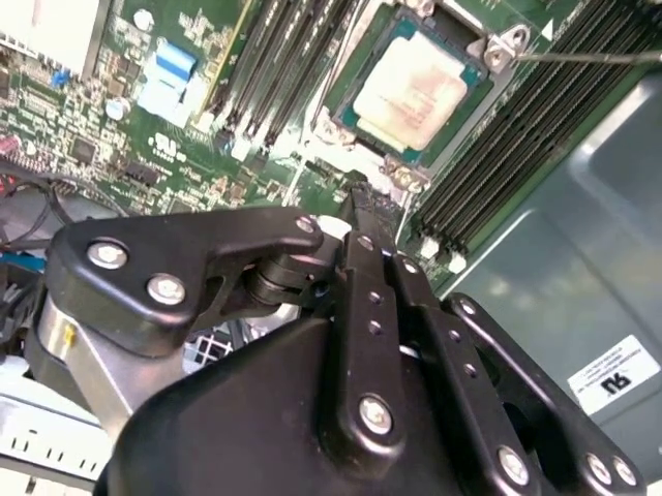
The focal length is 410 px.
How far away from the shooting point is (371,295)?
3.73 inches

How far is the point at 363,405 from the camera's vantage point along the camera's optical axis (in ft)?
0.205

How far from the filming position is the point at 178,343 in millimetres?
72

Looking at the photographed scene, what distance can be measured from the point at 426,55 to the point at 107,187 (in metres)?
0.184

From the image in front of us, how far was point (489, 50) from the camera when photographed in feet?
0.601

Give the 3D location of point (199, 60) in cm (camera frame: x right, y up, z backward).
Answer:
(-6.1, 8.8, -19.3)

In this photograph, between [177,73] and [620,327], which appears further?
[177,73]

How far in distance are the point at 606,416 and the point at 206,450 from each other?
0.147 meters

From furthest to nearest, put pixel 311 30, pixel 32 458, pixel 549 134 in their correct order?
pixel 32 458
pixel 549 134
pixel 311 30

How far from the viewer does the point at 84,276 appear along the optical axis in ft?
0.211

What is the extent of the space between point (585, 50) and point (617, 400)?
151 millimetres

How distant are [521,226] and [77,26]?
23.8 cm

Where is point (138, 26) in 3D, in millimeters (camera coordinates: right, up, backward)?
(-86, 99, -183)

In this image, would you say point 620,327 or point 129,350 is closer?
point 129,350

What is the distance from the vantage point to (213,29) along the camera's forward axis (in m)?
0.186

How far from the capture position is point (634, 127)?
190 millimetres

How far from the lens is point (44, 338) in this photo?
0.074m

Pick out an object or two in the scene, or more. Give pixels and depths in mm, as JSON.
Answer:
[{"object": "thin metal lever", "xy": [595, 57], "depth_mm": 143}, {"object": "chip", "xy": [419, 87], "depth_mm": 190}]
